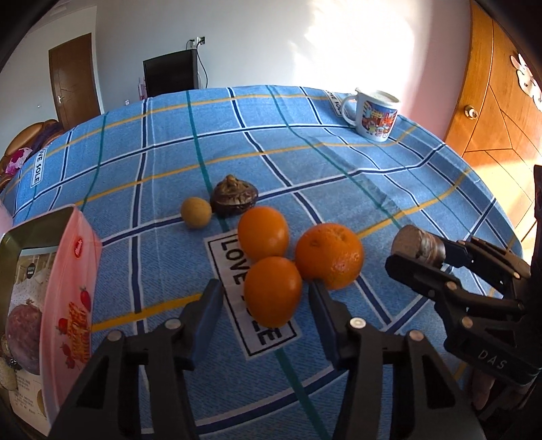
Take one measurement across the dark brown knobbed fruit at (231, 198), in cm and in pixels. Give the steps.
Actual size ≈ 3.9 cm
Edges: (216, 214), (248, 182)
Size in the image = √((248 − 216)² + (214 − 182)²) = 45 px
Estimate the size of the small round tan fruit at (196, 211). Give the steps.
Actual size ≈ 2.6 cm
Edges: (196, 196), (196, 228)
Size in the image = 228 − 196 = 32 px
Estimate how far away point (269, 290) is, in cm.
10.5
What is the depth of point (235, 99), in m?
0.31
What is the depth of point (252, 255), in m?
0.14
